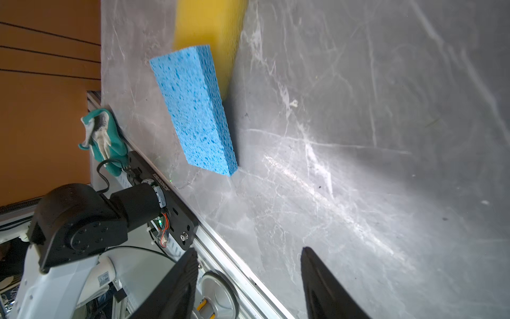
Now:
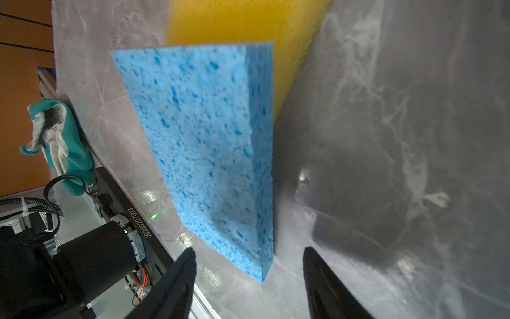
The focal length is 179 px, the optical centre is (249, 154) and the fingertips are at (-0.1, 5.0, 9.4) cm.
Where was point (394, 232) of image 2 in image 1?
[284, 127]
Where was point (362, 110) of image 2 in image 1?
[261, 71]
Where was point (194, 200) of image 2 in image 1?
[191, 133]
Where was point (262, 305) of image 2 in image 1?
[237, 205]
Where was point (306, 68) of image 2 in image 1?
[237, 57]
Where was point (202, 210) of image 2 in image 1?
[195, 138]
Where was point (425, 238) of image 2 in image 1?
[294, 124]
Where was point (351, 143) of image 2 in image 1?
[260, 88]
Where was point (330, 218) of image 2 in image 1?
[259, 131]
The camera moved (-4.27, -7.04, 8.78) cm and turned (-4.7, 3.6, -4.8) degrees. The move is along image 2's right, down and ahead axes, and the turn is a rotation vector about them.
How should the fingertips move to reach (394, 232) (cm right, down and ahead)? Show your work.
Same point in image 1: (284, 127)
Lens distortion: small
Without the rotation = (284, 127) rotated by (4.7, -3.6, 4.8) degrees = (276, 115)
Parallax in x = 276 − 394 = -118 px
Pixels from centre = 276 − 249 = 27 px
Depth = (focal length × move right − pixels from centre × move ahead) ÷ parallax = (179 × (-4.27) − 27 × 8.78) ÷ (-118) = (-764.33 − 237.06) ÷ (-118) = -1001.39 ÷ (-118) = 8.5 cm
Right of the camera ≈ 6.9 cm
Down from the camera ≈ 3.5 cm
Offset = (right, down, depth) − fingertips = (6.9, 3.5, 8.5) − (-0.1, 5.0, 9.4) = (7.0, -1.5, -0.9) cm
Would the fingertips close on that exact spot? no
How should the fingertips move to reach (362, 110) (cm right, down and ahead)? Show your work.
Same point in image 1: (261, 71)
Lens distortion: small
Without the rotation = (261, 71) rotated by (4.7, -3.6, 4.8) degrees = (258, 54)
Parallax in x = 258 − 362 = -104 px
Pixels from centre = 258 − 249 = 9 px
Depth = (focal length × move right − pixels from centre × move ahead) ÷ parallax = (179 × (-4.27) − 9 × 8.78) ÷ (-104) = (-764.33 − 79.02) ÷ (-104) = -843.35 ÷ (-104) = 8.1 cm
Right of the camera = (x − centre x) × depth ÷ focal length = (362 − 249) × 8.1 ÷ 179 = 5.1 cm
Down from the camera = (y − centre y) × depth ÷ focal length = (110 − 154) × 8.1 ÷ 179 = -2.0 cm
Offset = (right, down, depth) − fingertips = (5.1, -2.0, 8.1) − (-0.1, 5.0, 9.4) = (5.2, -7.0, -1.3) cm
Would the fingertips close on that exact spot? no
